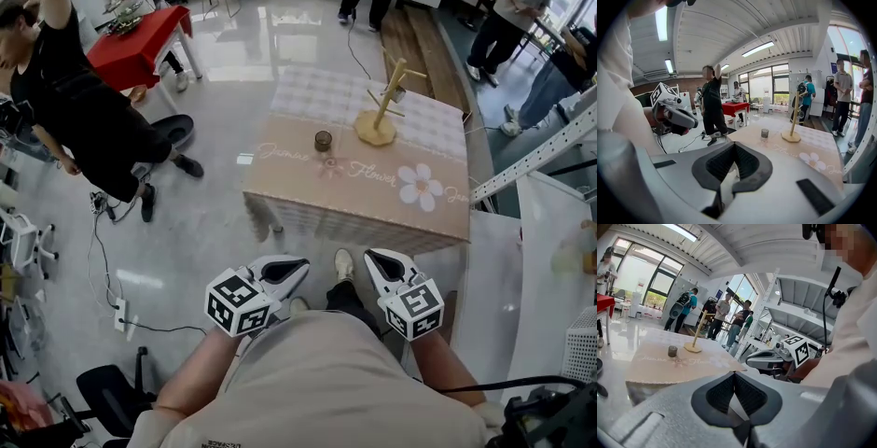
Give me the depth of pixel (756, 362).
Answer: approx. 0.19 m
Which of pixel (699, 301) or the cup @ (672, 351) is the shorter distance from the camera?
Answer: the cup @ (672, 351)
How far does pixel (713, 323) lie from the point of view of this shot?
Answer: approx. 2.40 m
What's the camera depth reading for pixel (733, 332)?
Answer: approx. 2.09 m
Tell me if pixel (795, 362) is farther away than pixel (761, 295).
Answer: no
